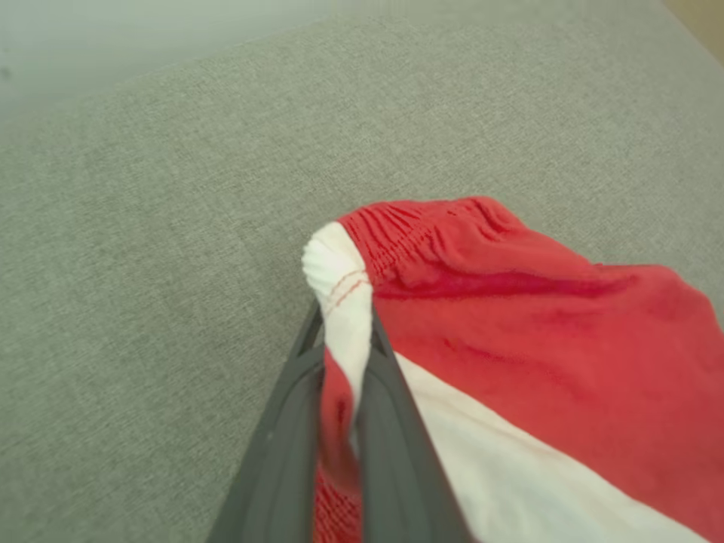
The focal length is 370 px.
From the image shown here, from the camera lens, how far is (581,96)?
0.840 feet

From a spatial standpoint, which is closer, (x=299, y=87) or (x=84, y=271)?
(x=84, y=271)

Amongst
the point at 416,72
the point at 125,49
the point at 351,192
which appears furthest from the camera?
the point at 125,49

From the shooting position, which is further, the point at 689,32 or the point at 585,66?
the point at 689,32

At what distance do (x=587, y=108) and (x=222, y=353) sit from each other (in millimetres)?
275

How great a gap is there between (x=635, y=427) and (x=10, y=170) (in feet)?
1.05

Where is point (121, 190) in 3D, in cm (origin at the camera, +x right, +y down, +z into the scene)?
(-11.6, -3.9, 16.8)

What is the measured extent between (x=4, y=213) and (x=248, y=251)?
11.6 cm

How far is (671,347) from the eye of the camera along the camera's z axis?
0.599 feet

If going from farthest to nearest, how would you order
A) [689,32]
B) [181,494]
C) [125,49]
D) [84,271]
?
[689,32]
[125,49]
[84,271]
[181,494]

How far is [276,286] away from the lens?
0.16m

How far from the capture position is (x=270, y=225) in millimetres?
173

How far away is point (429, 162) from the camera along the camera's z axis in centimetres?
20.6

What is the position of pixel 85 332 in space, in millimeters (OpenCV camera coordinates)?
(-111, 25, 138)

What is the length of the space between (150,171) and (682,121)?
1.171ft

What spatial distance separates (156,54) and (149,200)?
0.650 ft

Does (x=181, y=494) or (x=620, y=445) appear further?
(x=620, y=445)

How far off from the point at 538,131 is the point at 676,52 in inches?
7.92

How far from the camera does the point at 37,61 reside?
23.8cm

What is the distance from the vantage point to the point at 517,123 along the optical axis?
23.2 centimetres

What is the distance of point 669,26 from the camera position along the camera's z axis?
322 millimetres

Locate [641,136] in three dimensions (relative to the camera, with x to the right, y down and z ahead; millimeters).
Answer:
(187, -90, 251)

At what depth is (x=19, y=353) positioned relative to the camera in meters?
0.13
